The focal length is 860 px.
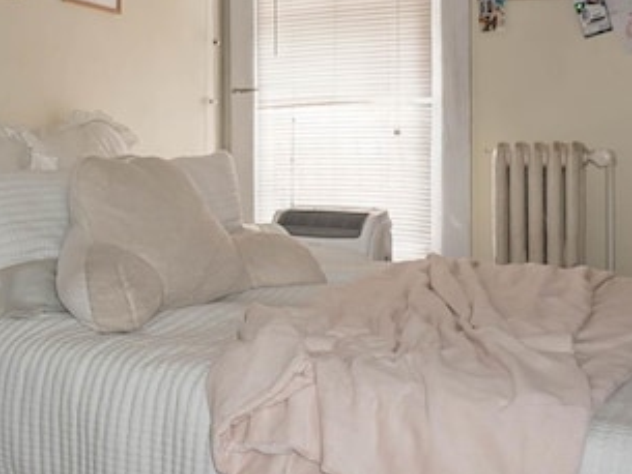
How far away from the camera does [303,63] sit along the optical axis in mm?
3904

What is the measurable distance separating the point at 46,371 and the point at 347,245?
5.80 ft

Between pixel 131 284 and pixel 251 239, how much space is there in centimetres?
69

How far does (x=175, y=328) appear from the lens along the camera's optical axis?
194 centimetres

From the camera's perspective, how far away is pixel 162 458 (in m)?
1.59

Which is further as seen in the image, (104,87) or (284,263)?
(104,87)

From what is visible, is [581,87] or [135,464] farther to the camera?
[581,87]

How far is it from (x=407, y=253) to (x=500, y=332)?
7.13ft

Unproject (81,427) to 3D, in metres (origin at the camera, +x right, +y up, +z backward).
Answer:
(-0.45, -0.37, -1.67)

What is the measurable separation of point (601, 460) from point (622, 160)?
7.84ft

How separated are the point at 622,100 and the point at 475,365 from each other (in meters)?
2.27

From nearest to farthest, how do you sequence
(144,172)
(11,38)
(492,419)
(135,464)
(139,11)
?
(492,419), (135,464), (144,172), (11,38), (139,11)

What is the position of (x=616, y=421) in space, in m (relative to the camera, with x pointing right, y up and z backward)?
(0.45, -0.27, -1.37)

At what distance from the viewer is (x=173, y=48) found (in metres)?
3.63

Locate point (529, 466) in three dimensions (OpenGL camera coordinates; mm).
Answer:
(306, -331, -1313)

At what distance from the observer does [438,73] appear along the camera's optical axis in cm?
368

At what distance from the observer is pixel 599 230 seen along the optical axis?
3558 mm

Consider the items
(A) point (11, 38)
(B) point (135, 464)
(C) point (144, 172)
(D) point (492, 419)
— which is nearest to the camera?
(D) point (492, 419)

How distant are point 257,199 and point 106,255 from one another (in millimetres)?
2121

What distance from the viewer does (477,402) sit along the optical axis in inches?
54.2

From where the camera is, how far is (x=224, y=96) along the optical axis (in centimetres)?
405

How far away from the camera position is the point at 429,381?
1437mm

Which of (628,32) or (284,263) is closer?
(284,263)
